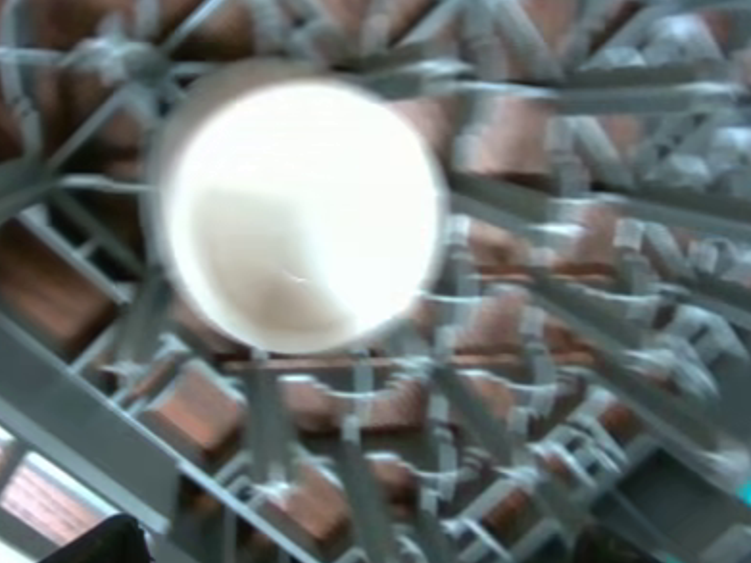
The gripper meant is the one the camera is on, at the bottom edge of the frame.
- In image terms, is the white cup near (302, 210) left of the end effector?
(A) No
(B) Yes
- (B) Yes
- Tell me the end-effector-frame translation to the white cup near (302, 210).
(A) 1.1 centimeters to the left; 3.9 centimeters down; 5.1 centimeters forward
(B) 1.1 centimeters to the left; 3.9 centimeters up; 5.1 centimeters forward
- (B) 1.1 centimeters to the left; 3.9 centimeters up; 5.1 centimeters forward
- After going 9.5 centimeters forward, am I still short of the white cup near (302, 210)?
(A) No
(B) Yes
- (A) No
